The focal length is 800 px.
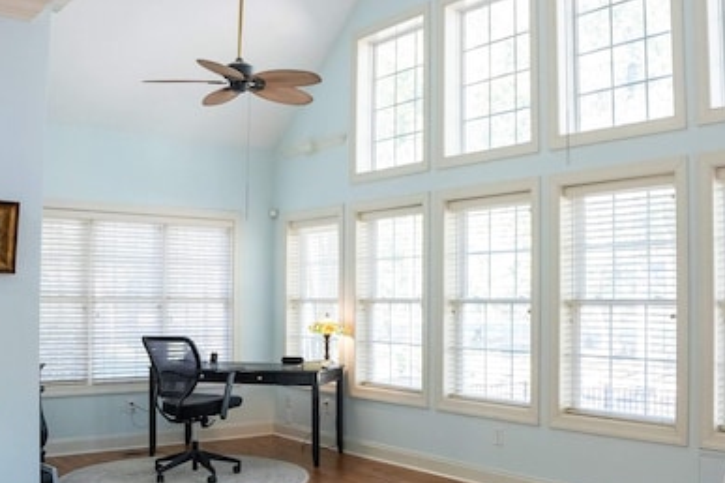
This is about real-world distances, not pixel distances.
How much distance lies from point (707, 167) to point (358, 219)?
3216 millimetres

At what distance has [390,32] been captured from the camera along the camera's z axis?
22.2ft

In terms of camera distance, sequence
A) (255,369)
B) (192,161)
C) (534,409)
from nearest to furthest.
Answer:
(534,409)
(255,369)
(192,161)

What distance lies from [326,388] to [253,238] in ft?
5.74

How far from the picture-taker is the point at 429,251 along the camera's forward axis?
613 centimetres

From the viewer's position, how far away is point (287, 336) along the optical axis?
775 cm

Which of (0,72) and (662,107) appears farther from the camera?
(662,107)

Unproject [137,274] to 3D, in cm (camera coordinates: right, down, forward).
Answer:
(-201, 30, 737)

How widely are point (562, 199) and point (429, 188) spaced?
1294 mm

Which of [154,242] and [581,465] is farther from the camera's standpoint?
[154,242]

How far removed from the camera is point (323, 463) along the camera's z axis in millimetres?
6372

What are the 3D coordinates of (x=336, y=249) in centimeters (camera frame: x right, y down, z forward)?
(-23, 8, 727)

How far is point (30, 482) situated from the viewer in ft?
11.7

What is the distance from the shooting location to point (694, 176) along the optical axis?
4.41 metres

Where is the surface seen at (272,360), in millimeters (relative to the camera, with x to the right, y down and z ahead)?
(-875, 1172, 7901)

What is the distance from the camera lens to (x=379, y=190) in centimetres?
667

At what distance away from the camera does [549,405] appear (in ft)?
16.7

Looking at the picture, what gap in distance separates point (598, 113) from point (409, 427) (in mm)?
2806

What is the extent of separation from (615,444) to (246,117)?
462 cm

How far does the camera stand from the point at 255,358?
7.88 meters

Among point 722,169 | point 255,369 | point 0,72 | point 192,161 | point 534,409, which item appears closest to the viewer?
point 0,72

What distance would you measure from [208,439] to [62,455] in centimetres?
125
